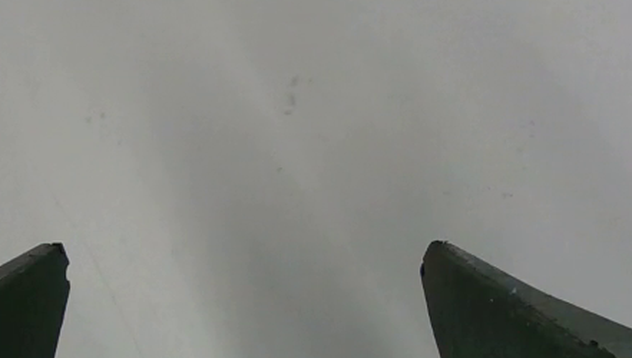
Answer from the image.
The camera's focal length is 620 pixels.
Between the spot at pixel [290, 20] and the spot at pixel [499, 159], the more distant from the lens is the spot at pixel [290, 20].
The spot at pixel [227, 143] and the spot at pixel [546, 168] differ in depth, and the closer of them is the spot at pixel [546, 168].
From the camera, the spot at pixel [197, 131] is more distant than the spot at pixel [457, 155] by 5.5 centimeters.
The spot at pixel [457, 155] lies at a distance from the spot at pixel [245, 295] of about 14.0 centimeters.
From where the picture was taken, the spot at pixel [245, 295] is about 35.3 centimeters away.
